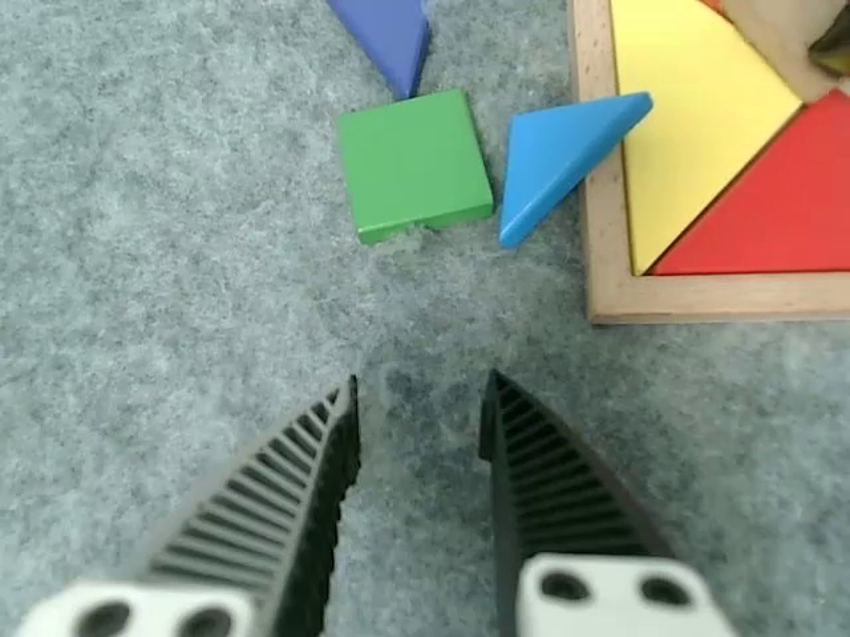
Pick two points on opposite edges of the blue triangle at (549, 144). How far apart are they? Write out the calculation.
Real size: about 2.4 cm
Endpoints: (519, 114), (582, 177)
Apparent size = sqrt((582 - 519)^2 + (177 - 114)^2) = 89 px
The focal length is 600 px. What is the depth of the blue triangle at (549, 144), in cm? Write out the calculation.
Distance from the camera = focal length * real size / apparent size = 600 * 2.4 / 89 = 16.2 cm
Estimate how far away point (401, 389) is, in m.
0.152
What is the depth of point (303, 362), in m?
0.156
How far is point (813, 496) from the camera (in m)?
0.139
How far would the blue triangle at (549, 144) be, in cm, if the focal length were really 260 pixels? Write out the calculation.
Distance from the camera = focal length * real size / apparent size = 260 * 2.4 / 89 = 7.0 cm
